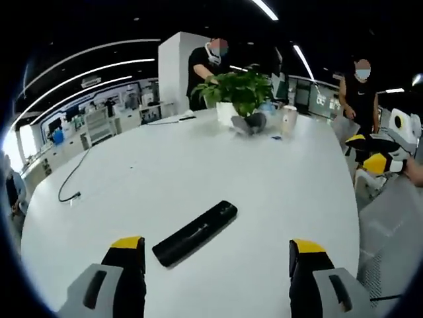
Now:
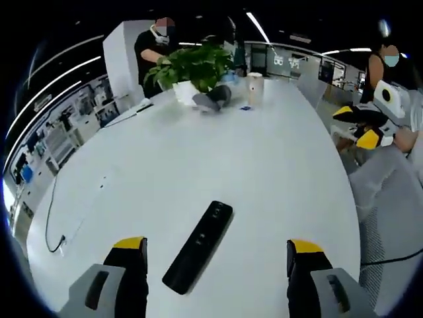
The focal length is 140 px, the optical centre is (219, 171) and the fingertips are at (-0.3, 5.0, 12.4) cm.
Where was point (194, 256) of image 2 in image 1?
[191, 239]
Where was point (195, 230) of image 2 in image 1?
[199, 218]
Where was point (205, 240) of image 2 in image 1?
[206, 227]
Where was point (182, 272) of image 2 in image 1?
[174, 249]
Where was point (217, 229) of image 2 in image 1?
[219, 222]
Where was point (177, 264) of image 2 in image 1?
[173, 239]
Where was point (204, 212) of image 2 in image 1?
[212, 207]
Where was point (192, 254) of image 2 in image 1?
[190, 237]
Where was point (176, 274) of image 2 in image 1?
[169, 249]
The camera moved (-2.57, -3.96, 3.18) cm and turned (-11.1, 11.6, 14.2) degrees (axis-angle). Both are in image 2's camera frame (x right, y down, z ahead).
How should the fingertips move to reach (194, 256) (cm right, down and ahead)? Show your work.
Same point in image 1: (191, 239)
Lens distortion: too large to triangulate
Depth by eye ≈ 15.9 cm
Right of the camera ≈ -3.3 cm
Down from the camera ≈ 11.3 cm
From the fingertips = (right, down, depth) − fingertips = (-3.3, 11.3, 15.9) − (-0.3, 5.0, 12.4) = (-3.0, 6.3, 3.5) cm
Between the fingers? no
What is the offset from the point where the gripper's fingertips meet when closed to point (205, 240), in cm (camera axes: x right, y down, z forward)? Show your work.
Same point in image 1: (206, 227)
Lens distortion: small
Without the rotation = (206, 227) rotated by (11.1, -11.6, -14.2) degrees = (189, 204)
Disparity in y = 204 − 240 = -36 px
Pixels from centre = 204 − 171 = 33 px
Depth = (focal length × move down − pixels from centre × move ahead) ÷ disparity = (140 × (-3.96) − 33 × 3.18) ÷ (-36) = (-554.4 − 104.94) ÷ (-36) = -659.34 ÷ (-36) = 18.3 cm
Right of the camera ≈ -2.0 cm
Down from the camera ≈ 9.8 cm
From the fingertips = (right, down, depth) − fingertips = (-2.0, 9.8, 18.3) − (-0.3, 5.0, 12.4) = (-1.7, 4.8, 5.9) cm
Between the fingers? no
